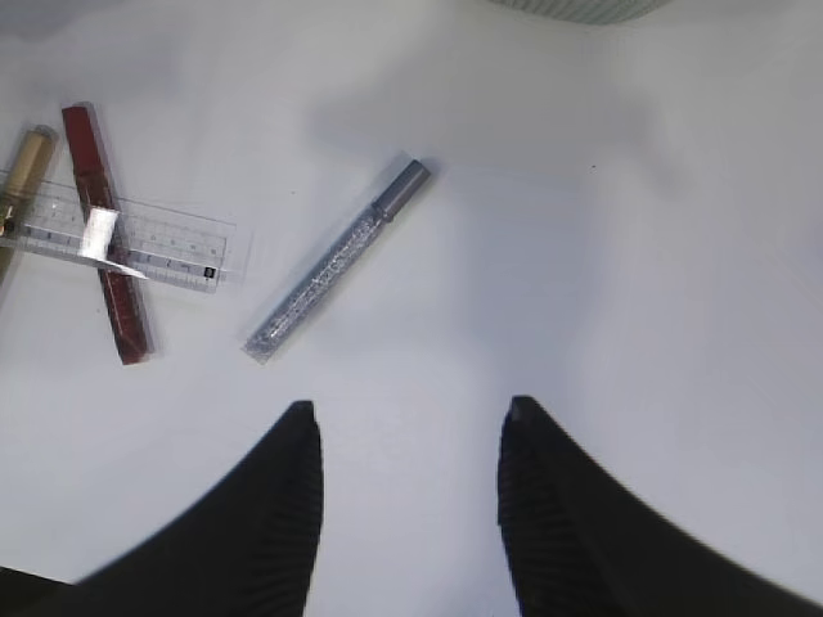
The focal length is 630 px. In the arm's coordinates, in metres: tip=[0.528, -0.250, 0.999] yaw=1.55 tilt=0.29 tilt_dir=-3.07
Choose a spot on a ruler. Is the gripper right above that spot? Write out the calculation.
Ruler: pixel (170, 247)
Where the gripper would land: (411, 277)
Gap right in the image ≈ -0.123 m
Gap up in the image ≈ 0.014 m
Image right, in the arm's axes = (cos(yaw), sin(yaw)) = (cos(1.55), sin(1.55)) = (0.021, 1.000)
Image up, in the arm's axes = (-sin(yaw), cos(yaw)) = (-1.000, 0.021)
Move = gap right × image right + gap up × image up = -0.123 × (0.021, 1.000) + 0.014 × (-1.000, 0.021) = (-0.017, -0.123) m
New position = tip + move = (0.528, -0.250) + (-0.017, -0.123) = (0.511, -0.373) m
Distance to move = √((-0.017)² + (-0.123)²) = 0.124 m
Lined up (within 0.02 m)? 0.124 ≥ 0.02, so no
